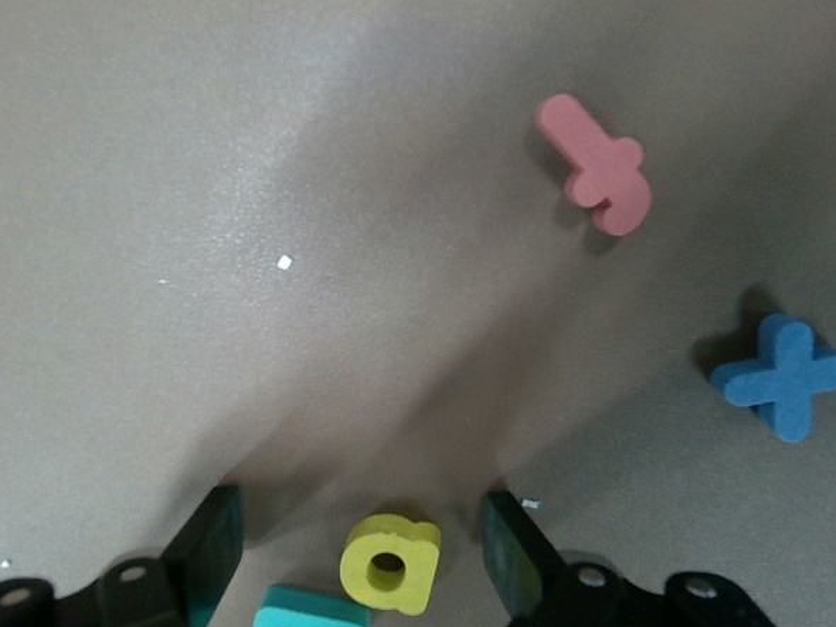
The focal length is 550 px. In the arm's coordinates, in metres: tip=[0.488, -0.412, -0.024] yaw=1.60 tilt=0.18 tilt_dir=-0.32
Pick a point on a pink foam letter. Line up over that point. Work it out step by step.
Pink foam letter: at (594, 167)
Spot straight below the gripper: (366, 506)
Offset right in the image ≈ 0.056 m
Offset up in the image ≈ 0.097 m
Image right, in the arm's axes = (cos(yaw), sin(yaw)) = (cos(1.60), sin(1.60)) = (-0.029, 1.000)
Image up, in the arm's axes = (-sin(yaw), cos(yaw)) = (-1.000, -0.029)
Move = offset right × image right + offset up × image up = 0.056 × (-0.029, 1.000) + 0.097 × (-1.000, -0.029) = (-0.099, 0.053) m
Target = tip + move = (0.488, -0.412) + (-0.099, 0.053) = (0.389, -0.359) m
Distance to move = √((-0.099)² + 0.053²) = 0.112 m
Lined up before the move (within 0.02 m)? 0.112 ≥ 0.02, so no
